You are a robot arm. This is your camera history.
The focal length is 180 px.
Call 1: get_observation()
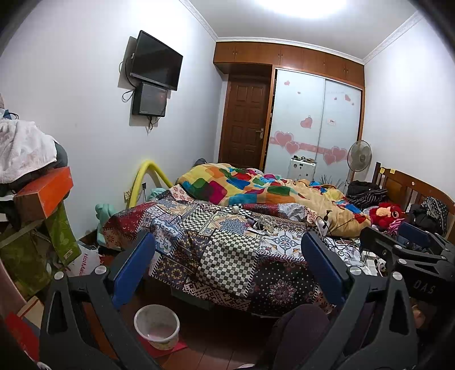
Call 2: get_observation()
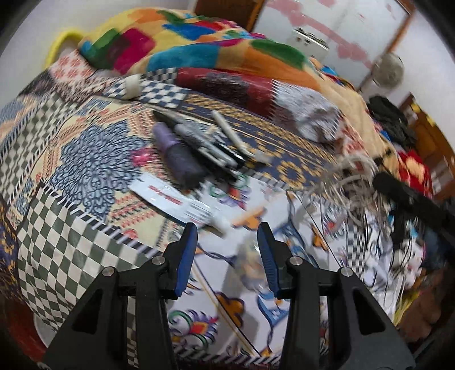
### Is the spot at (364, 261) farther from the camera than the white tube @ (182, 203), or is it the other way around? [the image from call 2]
the spot at (364, 261)

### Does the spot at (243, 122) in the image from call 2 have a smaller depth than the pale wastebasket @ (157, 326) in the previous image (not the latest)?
yes

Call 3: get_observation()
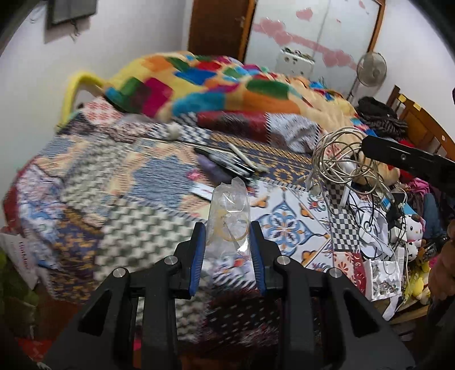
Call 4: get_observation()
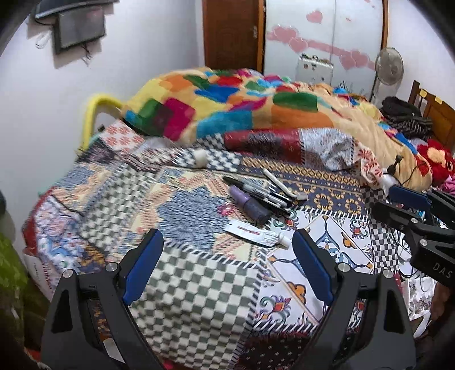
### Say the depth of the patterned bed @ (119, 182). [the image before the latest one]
~29.6 centimetres

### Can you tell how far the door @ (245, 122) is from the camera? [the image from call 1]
~317.0 centimetres

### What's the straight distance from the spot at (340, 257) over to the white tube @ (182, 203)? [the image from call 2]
~20.6 centimetres

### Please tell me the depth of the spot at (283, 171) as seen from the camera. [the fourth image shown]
~35.8 centimetres

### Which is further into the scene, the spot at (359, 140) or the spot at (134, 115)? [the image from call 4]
the spot at (134, 115)

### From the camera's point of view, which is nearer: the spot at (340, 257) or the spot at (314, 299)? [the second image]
the spot at (314, 299)

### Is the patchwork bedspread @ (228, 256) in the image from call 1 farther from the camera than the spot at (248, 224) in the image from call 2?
yes

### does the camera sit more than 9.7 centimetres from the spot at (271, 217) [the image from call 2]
yes

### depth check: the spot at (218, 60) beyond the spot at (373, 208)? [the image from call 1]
yes

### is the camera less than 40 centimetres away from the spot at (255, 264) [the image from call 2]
yes

